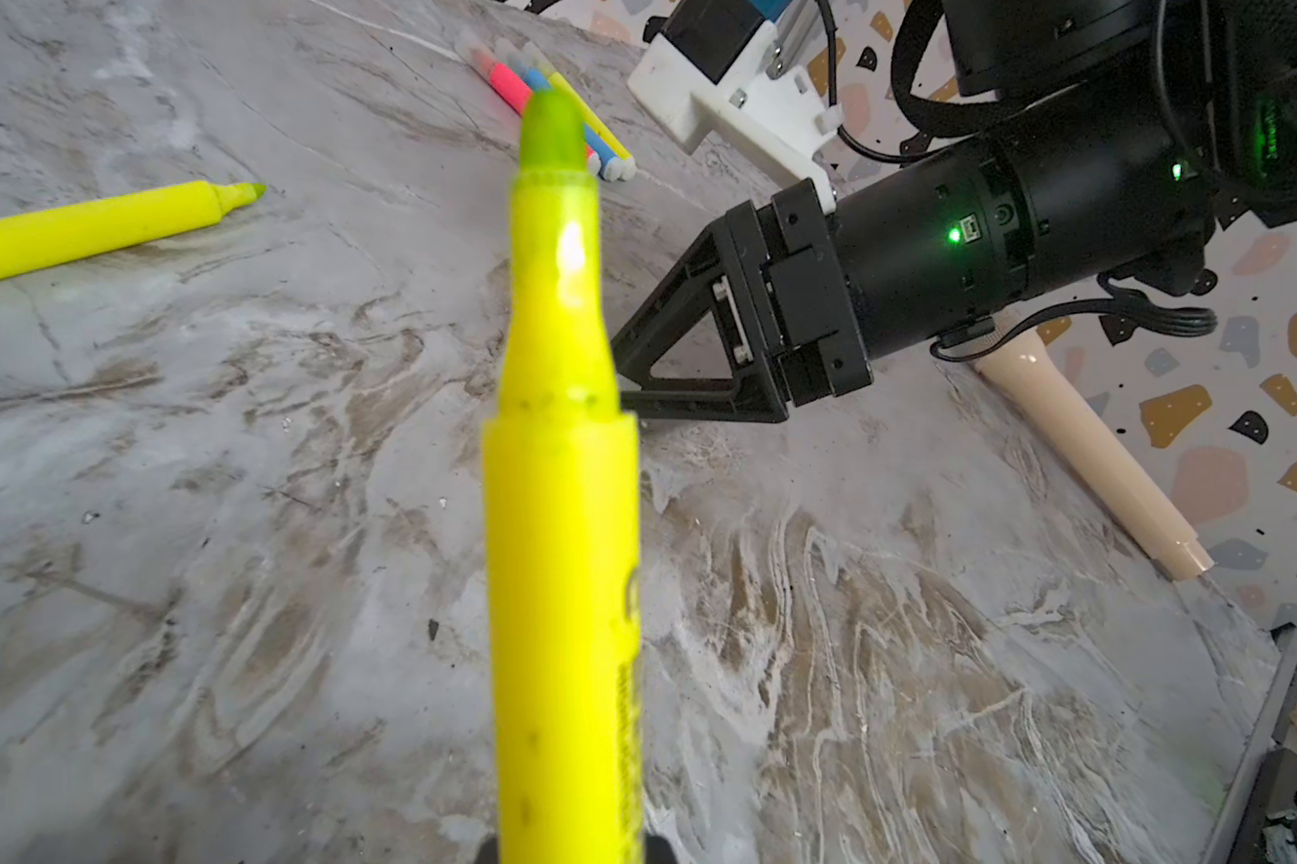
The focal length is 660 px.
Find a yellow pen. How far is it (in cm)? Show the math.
Position in the image: (569, 821)
Endpoints: (487, 578), (634, 576)
Apparent size = sqrt((634 - 487)^2 + (578 - 576)^2) = 147 px
Real size: about 1.2 cm
Depth = focal length * real size / apparent size = 660 * 1.2 / 147 = 5.4 cm
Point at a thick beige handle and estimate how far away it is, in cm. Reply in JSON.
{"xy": [1017, 370], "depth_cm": 51.8}
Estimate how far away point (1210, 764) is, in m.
0.370
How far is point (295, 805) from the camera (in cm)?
16.8
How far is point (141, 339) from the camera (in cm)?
22.3
